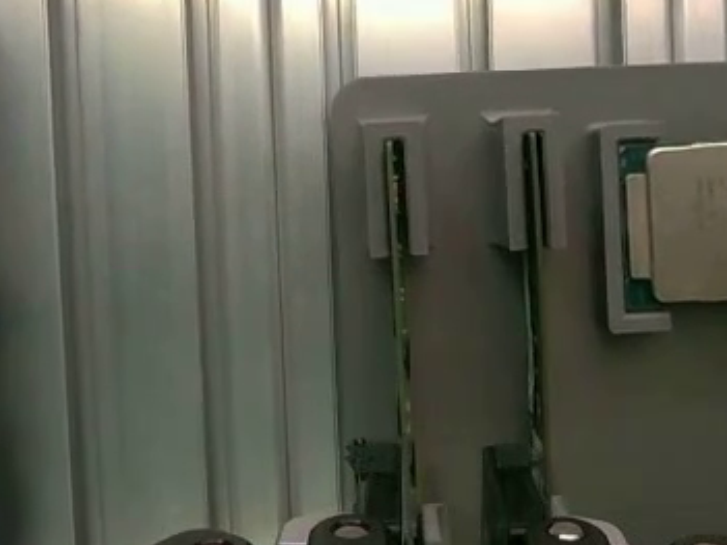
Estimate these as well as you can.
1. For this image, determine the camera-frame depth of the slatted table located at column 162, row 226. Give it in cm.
Around 24.2 cm.
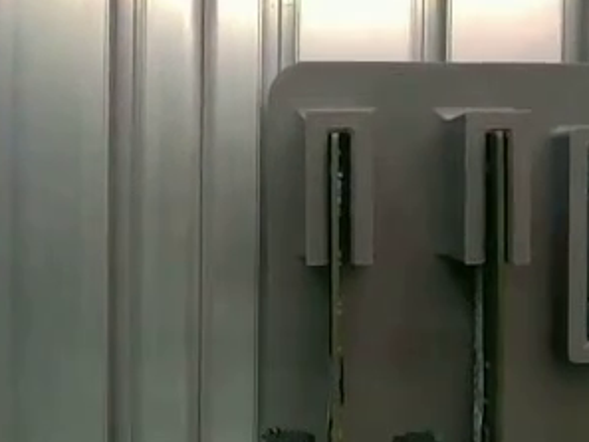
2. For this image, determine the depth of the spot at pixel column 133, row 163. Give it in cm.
Around 20.9 cm.
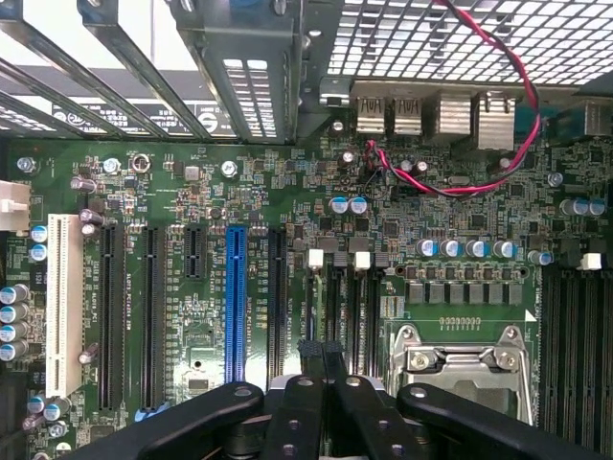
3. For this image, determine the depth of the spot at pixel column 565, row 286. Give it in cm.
Around 19.5 cm.
